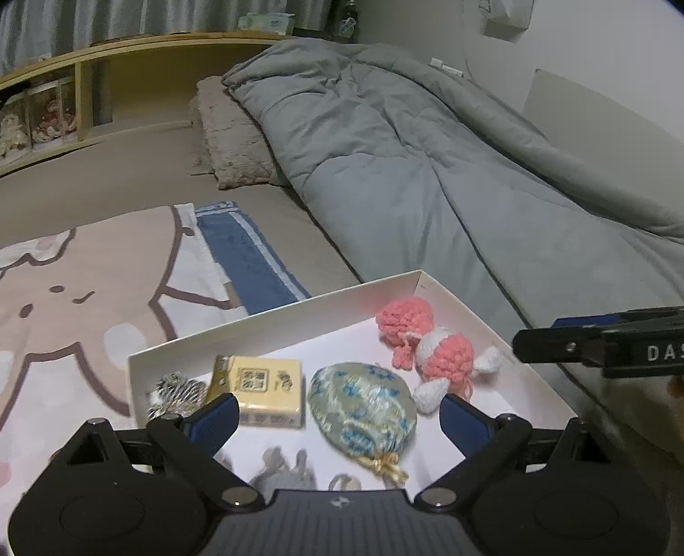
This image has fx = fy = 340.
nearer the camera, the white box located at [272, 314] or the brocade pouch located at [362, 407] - the brocade pouch
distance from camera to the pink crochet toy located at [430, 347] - 28.4cm
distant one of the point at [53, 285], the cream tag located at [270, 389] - the point at [53, 285]
